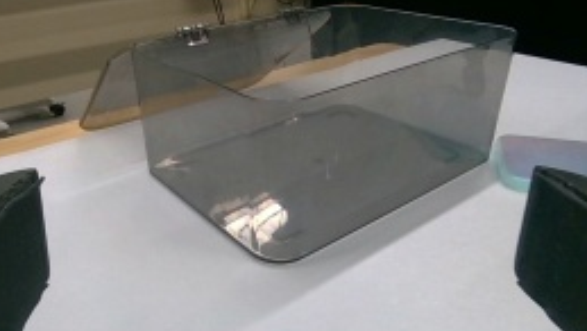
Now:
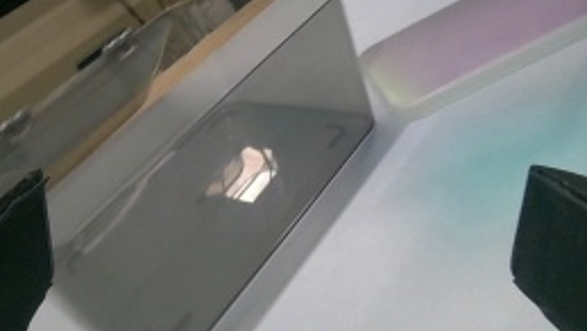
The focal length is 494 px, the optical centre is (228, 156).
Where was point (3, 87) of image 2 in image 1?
[85, 39]
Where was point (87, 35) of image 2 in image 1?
[175, 28]
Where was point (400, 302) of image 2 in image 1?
[503, 278]
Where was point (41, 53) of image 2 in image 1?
[130, 25]
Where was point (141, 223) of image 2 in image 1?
[335, 121]
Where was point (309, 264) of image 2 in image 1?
[419, 231]
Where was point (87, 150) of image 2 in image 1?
[230, 85]
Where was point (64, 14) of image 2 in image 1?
[165, 2]
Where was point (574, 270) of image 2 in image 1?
on the gripper
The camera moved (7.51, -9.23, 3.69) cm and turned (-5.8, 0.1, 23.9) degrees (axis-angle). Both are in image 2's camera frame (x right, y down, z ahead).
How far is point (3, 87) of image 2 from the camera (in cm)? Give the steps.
In image 1: (85, 39)
Lens distortion: small
Without the rotation = (85, 39) rotated by (5.8, -0.1, -23.9) degrees = (34, 57)
Disparity in x = 34 - 3 = 31 px
Pixels from centre = 34 - 228 = -194 px
Depth = (focal length * move right - pixels from centre * move ahead) / disparity = (494 * 7.51 - (-194) * 3.69) / 31 = (3709.94 - (-715.86)) / 31 = 4425.8 / 31 = 142.8 cm
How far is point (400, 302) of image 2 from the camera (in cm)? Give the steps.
In image 1: (503, 278)
Lens distortion: small
Without the rotation = (503, 278) rotated by (5.8, -0.1, -23.9) degrees = (515, 108)
Disparity in y = 108 - 302 = -194 px
Pixels from centre = 108 - 156 = -48 px
Depth = (focal length * move down - pixels from centre * move ahead) / disparity = (494 * (-9.23) - (-48) * 3.69) / (-194) = (-4559.62 - (-177.12)) / (-194) = -4382.5 / (-194) = 22.6 cm
